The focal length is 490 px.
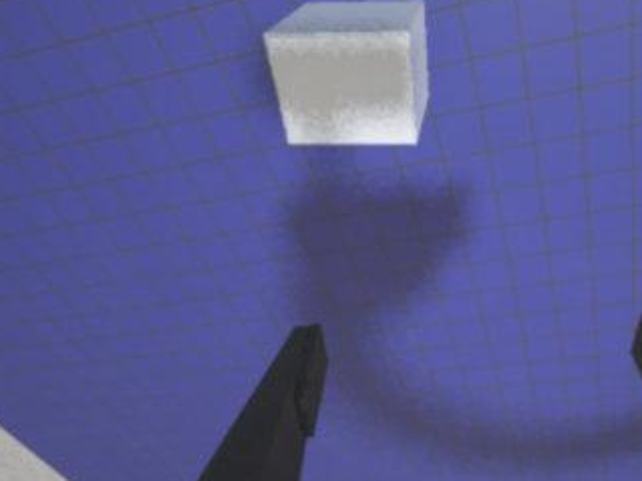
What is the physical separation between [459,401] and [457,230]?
7.05 inches

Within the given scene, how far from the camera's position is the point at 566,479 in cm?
43.9

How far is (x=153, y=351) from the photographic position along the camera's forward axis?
0.457 metres

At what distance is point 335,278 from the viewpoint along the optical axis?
35.6 cm

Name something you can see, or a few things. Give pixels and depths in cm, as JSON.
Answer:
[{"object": "block", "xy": [351, 73], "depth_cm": 20.0}]

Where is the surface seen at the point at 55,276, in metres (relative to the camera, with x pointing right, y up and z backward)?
(-0.188, -0.027, -0.426)

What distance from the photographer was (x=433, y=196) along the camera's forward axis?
293 mm

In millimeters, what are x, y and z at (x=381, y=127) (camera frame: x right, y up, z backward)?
(27, 48, -210)

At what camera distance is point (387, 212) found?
310mm

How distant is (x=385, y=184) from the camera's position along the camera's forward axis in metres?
0.298

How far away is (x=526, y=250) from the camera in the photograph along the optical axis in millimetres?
298

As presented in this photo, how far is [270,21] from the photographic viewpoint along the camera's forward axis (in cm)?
26.1
